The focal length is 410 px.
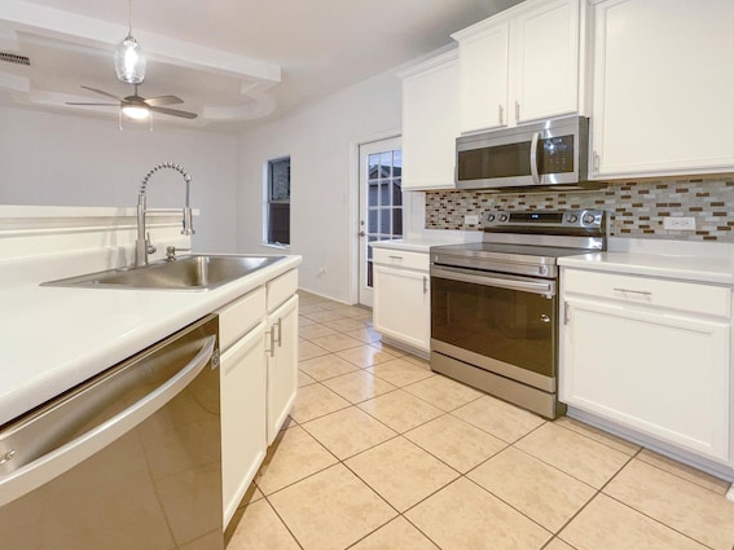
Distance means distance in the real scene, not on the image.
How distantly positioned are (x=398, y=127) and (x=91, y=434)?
153 inches

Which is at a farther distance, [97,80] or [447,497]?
[97,80]

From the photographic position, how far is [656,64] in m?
2.03

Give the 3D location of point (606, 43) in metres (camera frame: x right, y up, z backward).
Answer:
(1.24, 1.21, -2.19)

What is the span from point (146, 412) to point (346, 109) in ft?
15.0

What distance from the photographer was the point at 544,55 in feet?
7.83

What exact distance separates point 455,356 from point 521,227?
3.33ft

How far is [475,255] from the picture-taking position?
8.08 ft

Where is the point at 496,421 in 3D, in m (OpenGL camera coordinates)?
(0.68, -0.77, -2.19)

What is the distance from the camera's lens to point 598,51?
2.22m

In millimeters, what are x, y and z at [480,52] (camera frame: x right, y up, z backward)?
(735, 1442, -2695)

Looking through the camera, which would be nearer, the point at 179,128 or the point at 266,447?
the point at 266,447

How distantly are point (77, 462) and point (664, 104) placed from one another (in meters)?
2.57

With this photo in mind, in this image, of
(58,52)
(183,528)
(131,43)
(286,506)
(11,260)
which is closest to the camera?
(183,528)

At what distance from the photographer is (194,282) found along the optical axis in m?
1.95

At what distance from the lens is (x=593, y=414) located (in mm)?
2141

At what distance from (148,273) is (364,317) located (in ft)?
9.30

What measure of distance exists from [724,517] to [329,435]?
154 cm

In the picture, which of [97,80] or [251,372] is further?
[97,80]

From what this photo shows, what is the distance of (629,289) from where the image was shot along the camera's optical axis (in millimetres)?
1872

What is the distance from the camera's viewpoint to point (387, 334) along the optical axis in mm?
3235

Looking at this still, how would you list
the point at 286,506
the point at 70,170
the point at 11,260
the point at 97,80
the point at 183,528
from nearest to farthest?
the point at 183,528, the point at 11,260, the point at 286,506, the point at 97,80, the point at 70,170

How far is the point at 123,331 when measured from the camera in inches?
29.1
